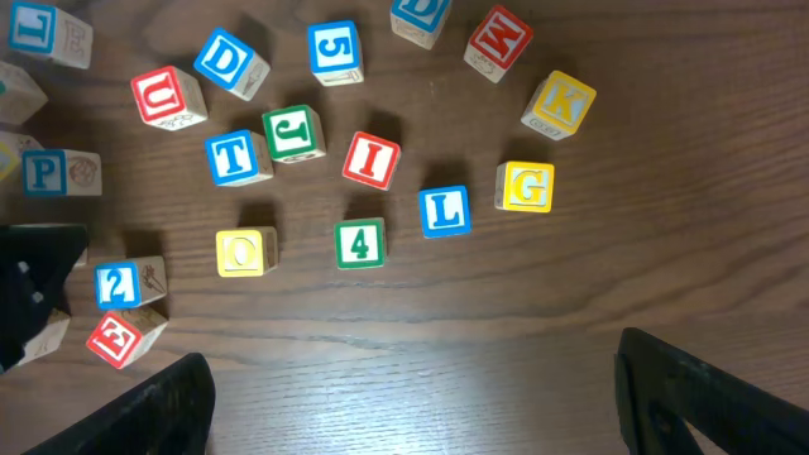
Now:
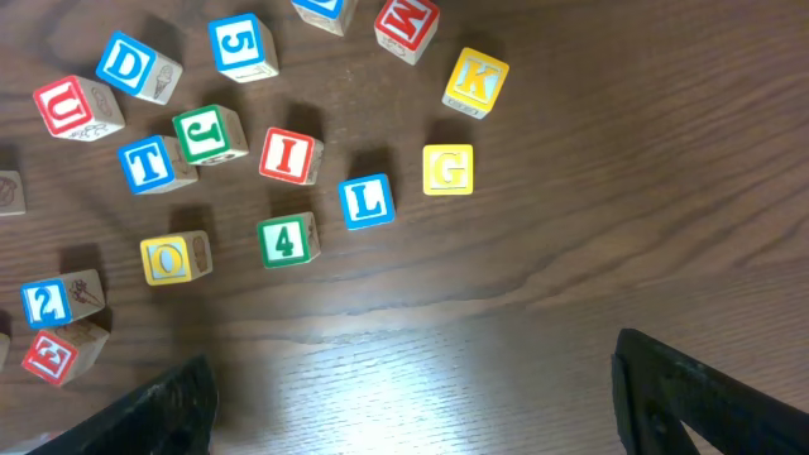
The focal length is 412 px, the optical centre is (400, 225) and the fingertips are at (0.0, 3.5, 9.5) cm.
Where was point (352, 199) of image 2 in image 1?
[432, 208]
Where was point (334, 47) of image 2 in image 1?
[420, 60]
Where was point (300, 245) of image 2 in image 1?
[375, 249]
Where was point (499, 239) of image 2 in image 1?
[566, 259]
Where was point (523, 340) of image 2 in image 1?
[580, 363]
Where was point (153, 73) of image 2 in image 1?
[248, 70]
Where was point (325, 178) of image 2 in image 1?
[399, 186]
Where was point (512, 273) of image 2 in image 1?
[575, 294]
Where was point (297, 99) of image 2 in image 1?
[380, 106]
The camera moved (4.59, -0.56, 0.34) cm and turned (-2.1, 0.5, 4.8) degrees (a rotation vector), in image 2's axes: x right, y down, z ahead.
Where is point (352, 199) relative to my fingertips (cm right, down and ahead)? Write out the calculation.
Match in image 1: (432, 208)
Lens distortion: small
Without the rotation = (432, 208) rotated by (2.1, -0.5, -4.8) degrees = (426, 190)
Shift in x = 426 - 352 = 74 px
Pixels from centre = 426 - 400 = 26 px
Depth = (focal length * move right - pixels from centre * move ahead) / shift = (412 * 4.59 - 26 * 0.34) / 74 = (1891.08 - 8.84) / 74 = 1882.24 / 74 = 25.4 cm
Right of the camera = (x - centre x) * depth / focal length = (352 - 400) * 25.4 / 412 = -3.0 cm
Down from the camera = (y - centre y) * depth / focal length = (199 - 225) * 25.4 / 412 = -1.6 cm
Offset = (right, down, depth) - fingertips = (-3.0, -1.6, 25.4) - (0.0, 3.5, 9.5) = (-3.0, -5.1, 15.9) cm
Between the fingers? no
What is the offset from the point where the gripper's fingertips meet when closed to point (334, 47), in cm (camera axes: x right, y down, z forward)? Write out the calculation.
Match in image 1: (420, 60)
Lens distortion: small
Without the rotation = (420, 60) rotated by (2.1, -0.5, -4.8) degrees = (402, 41)
Shift in x = 402 - 334 = 68 px
Pixels from centre = 402 - 400 = 2 px
Depth = (focal length * move right - pixels from centre * move ahead) / shift = (412 * 4.59 - 2 * 0.34) / 68 = (1891.08 - 0.68) / 68 = 1890.4 / 68 = 27.8 cm
Right of the camera = (x - centre x) * depth / focal length = (334 - 400) * 27.8 / 412 = -4.5 cm
Down from the camera = (y - centre y) * depth / focal length = (47 - 225) * 27.8 / 412 = -12.0 cm
Offset = (right, down, depth) - fingertips = (-4.5, -12.0, 27.8) - (0.0, 3.5, 9.5) = (-4.5, -15.5, 18.3) cm
Between the fingers? no
